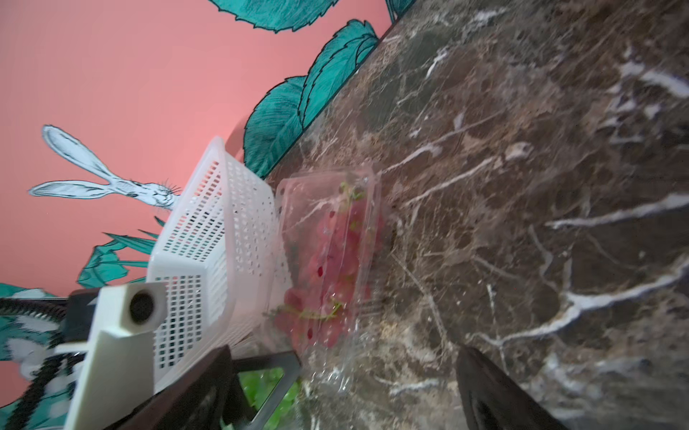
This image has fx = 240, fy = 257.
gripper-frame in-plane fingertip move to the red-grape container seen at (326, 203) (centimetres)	left 2.1 / down 3.3
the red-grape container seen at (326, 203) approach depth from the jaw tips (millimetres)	226
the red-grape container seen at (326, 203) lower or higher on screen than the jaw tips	higher
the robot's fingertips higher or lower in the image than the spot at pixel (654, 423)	higher
